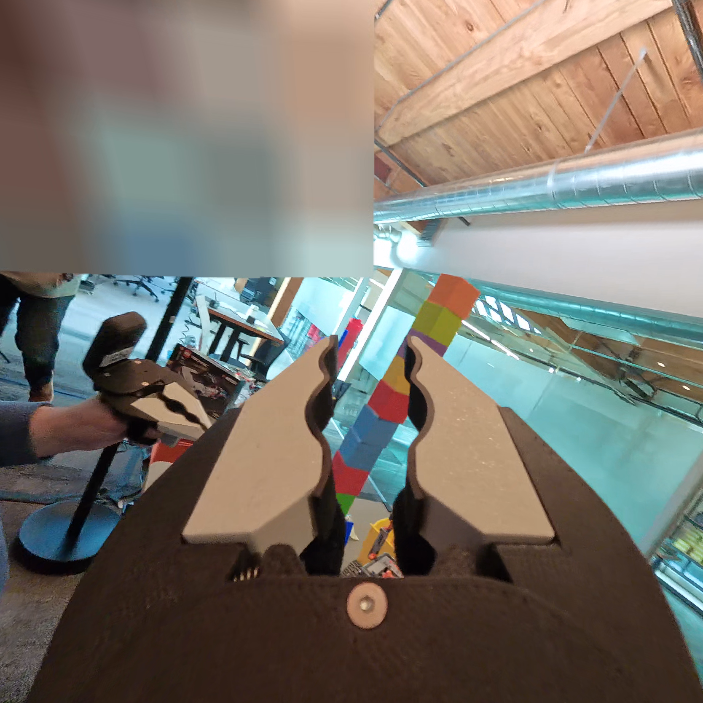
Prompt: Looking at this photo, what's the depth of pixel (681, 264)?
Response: Estimated at 195.2 centimeters.

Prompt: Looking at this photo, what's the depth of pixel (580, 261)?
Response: Estimated at 252.0 centimeters.

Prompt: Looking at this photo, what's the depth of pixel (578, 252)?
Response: Estimated at 256.3 centimeters.

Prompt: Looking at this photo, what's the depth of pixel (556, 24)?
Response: Estimated at 171.3 centimeters.

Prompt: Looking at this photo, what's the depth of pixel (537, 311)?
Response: Estimated at 303.4 centimeters.

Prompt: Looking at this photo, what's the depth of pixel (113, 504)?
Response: Estimated at 188.1 centimeters.

